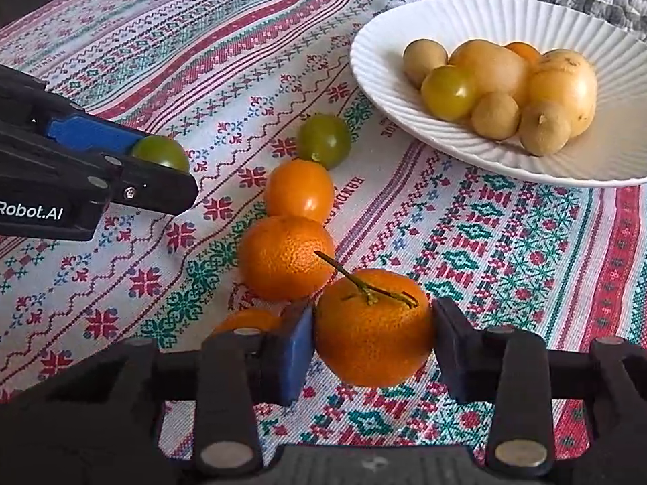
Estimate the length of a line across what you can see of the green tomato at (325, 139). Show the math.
True size ≈ 2.8 cm
Edge pixels: (299, 129), (349, 150)
Size in pixels = √((349 − 299)² + (150 − 129)²) = 54 px
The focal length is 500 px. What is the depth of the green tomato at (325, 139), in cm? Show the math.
Depth = focal length × true size ÷ size in pixels = 500 × 2.8 ÷ 54 = 25.9 cm
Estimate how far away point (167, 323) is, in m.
0.19
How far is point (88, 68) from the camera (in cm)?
34.2
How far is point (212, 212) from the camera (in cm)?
23.4
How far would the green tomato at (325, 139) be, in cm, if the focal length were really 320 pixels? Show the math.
Depth = focal length × true size ÷ size in pixels = 320 × 2.8 ÷ 54 = 16.6 cm
